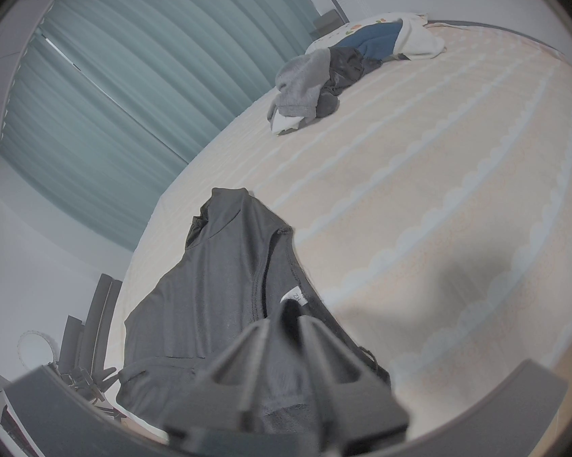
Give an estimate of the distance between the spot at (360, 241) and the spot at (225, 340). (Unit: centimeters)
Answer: About 18.1cm
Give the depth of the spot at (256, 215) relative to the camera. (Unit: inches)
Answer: About 10.1in
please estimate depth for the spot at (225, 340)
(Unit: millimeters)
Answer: About 173mm
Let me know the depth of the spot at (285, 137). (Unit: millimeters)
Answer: About 363mm
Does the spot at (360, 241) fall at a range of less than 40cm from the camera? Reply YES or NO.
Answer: YES
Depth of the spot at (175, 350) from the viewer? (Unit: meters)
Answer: About 0.211m
